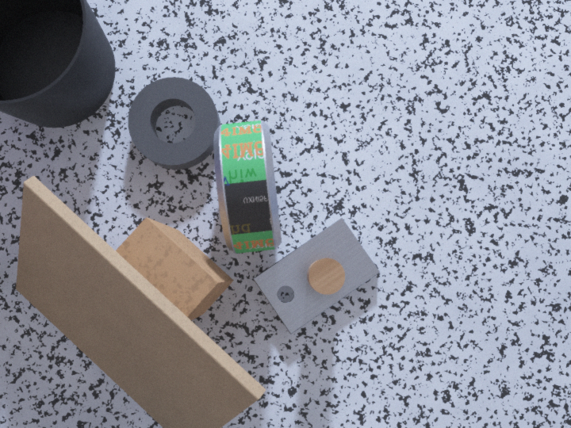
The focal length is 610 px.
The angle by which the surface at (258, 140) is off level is 32°.
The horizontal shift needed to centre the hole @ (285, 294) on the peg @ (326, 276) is 29 mm.
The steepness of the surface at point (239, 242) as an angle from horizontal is 61°.
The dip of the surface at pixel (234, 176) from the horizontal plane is 2°.
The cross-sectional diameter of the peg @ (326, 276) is 23 mm.
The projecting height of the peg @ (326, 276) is 36 mm.
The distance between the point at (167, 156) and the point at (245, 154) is 87 mm.
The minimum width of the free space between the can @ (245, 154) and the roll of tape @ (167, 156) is 9 mm.
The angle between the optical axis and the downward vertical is 5°.
